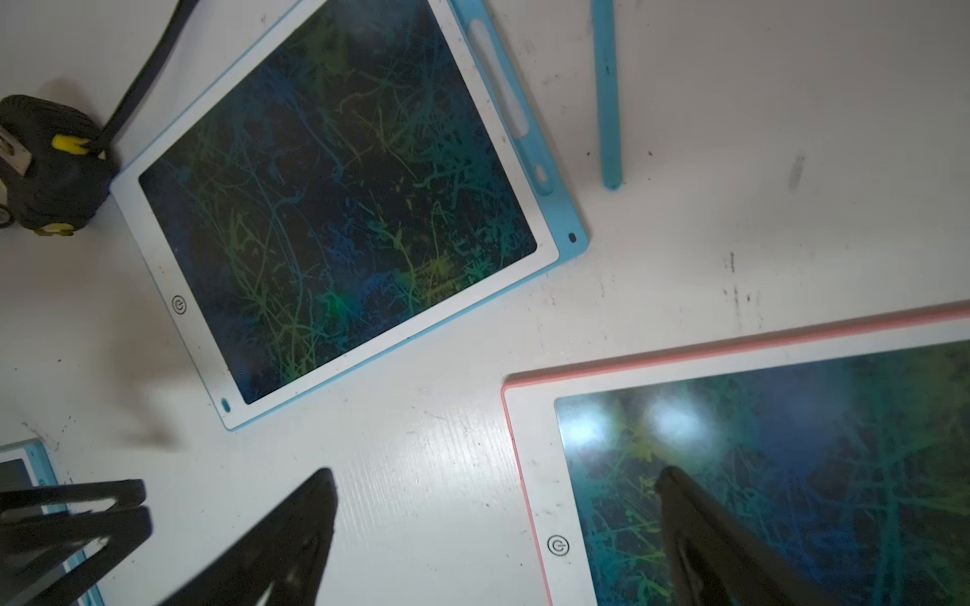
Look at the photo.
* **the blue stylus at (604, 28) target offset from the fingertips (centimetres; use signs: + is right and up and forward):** (+5.3, +12.3, +13.2)
